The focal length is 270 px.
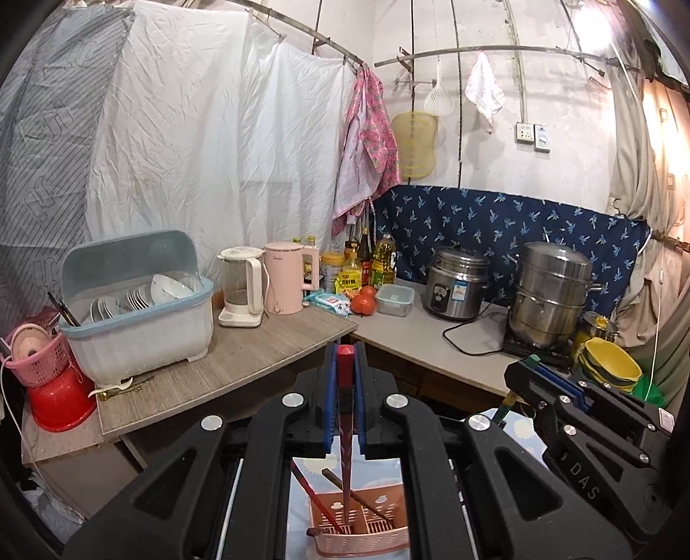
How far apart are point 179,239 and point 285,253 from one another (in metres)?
0.351

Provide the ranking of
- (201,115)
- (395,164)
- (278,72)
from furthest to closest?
1. (395,164)
2. (278,72)
3. (201,115)

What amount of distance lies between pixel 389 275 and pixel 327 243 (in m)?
0.331

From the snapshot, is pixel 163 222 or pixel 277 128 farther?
pixel 277 128

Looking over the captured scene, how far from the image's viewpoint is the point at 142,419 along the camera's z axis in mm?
361

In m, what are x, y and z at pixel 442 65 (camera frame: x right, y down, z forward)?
(0.543, -1.204, 1.050)

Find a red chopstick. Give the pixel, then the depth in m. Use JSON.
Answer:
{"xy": [345, 431], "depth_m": 0.110}

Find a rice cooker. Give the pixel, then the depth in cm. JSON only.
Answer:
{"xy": [457, 284], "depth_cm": 92.5}

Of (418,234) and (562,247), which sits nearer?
(562,247)

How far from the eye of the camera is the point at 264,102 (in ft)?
2.678

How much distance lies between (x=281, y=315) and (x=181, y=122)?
72.0 cm

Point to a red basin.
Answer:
[60,401]

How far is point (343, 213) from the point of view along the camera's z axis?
1.259 metres

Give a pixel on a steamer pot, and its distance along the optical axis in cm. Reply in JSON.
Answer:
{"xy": [548, 297], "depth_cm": 63.8}

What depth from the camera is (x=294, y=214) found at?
3.568 feet

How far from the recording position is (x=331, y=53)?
0.980 m

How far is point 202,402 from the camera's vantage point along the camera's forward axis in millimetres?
471

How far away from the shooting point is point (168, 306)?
471mm

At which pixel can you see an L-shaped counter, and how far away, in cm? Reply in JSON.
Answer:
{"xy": [242, 361], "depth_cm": 61.8}

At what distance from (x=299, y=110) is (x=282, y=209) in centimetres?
44.3

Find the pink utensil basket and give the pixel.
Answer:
(362, 548)

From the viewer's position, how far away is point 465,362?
0.721m

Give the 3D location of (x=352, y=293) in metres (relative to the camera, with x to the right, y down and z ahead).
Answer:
(0.029, 0.053, 1.068)
